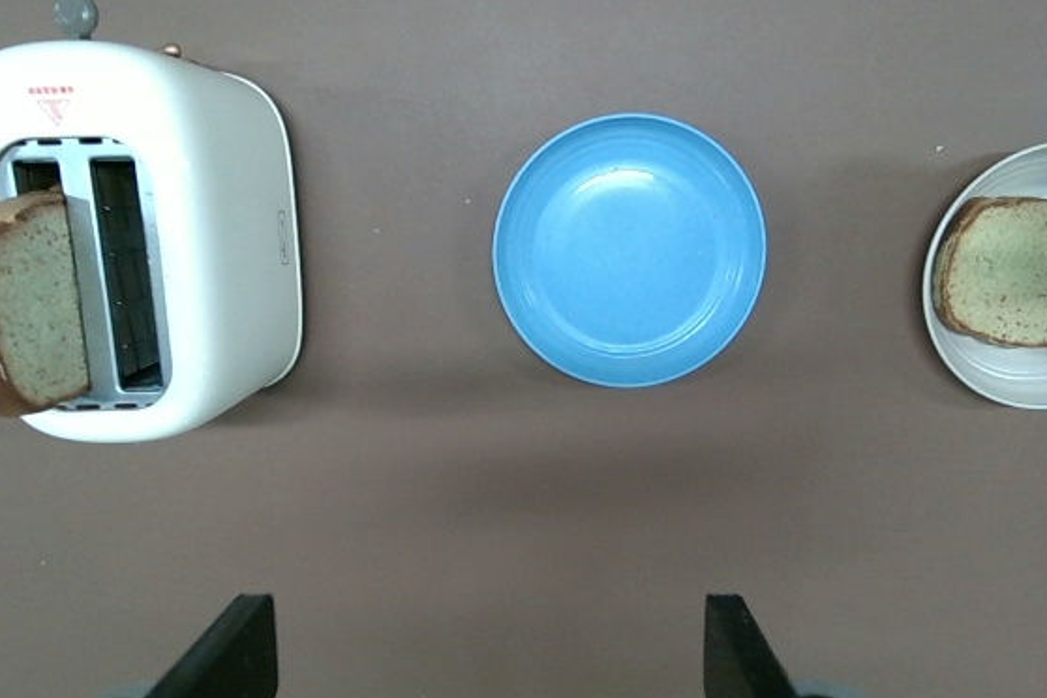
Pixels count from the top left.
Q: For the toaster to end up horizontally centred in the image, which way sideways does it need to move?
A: right
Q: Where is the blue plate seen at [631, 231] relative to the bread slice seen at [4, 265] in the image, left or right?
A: right
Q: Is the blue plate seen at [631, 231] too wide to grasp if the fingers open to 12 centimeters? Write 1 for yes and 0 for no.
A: 1
